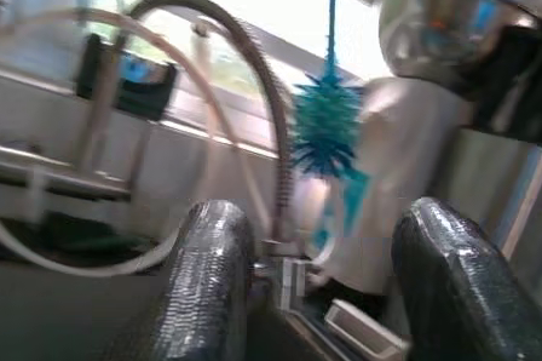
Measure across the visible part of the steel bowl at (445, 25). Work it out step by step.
Real size ~ 15.5 cm
Edge pixels: (379, 33), (536, 16)
Size in pixels = sqrt((536 - 379)**2 + (33 - 16)**2) = 158 px
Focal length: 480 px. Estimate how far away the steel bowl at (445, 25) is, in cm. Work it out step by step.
Depth = focal length * real size / size in pixels = 480 * 15.5 / 158 = 47.1 cm
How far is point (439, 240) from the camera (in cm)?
8.2
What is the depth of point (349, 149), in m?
0.394
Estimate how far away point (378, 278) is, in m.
0.514
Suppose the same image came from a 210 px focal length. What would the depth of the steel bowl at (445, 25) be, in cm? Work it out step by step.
Depth = focal length * real size / size in pixels = 210 * 15.5 / 158 = 20.6 cm
